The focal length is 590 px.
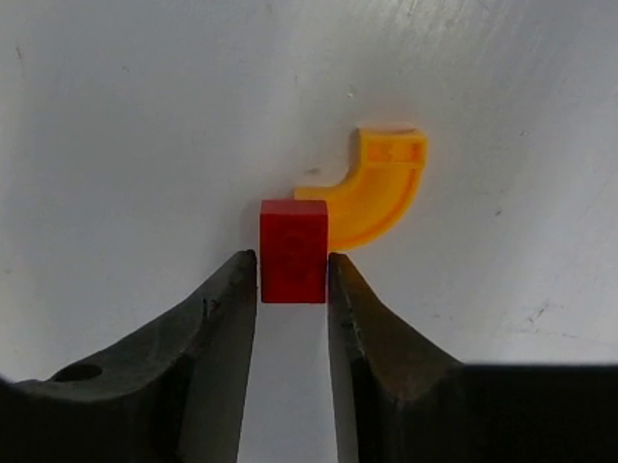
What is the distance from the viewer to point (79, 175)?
15.0 cm

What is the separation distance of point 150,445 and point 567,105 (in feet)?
0.42

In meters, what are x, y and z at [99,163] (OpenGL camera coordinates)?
(-0.053, 0.017, -0.148)

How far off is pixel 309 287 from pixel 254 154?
0.04m

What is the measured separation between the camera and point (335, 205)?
5.90 inches

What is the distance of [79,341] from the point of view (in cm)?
16.8

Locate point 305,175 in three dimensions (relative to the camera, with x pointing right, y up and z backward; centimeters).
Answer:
(-0.1, 1.5, -15.1)

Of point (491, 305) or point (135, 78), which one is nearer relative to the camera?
point (135, 78)

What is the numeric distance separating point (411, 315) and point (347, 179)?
0.04m

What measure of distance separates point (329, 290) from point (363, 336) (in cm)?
4.9

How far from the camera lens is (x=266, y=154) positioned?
14.8cm

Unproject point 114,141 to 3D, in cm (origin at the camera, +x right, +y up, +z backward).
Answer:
(-4.9, 2.3, -14.6)

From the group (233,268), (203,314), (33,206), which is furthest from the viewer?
(33,206)

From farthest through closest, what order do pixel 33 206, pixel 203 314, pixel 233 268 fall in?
pixel 33 206
pixel 233 268
pixel 203 314

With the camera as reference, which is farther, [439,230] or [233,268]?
[439,230]

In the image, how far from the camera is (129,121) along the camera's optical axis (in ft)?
0.47

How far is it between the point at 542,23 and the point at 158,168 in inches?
3.98

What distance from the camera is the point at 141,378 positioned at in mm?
73

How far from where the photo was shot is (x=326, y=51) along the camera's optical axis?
13.9cm

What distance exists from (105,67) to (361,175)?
68 mm

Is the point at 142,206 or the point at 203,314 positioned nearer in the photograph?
the point at 203,314

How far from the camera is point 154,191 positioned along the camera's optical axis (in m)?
0.15

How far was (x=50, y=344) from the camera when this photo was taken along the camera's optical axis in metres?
0.17
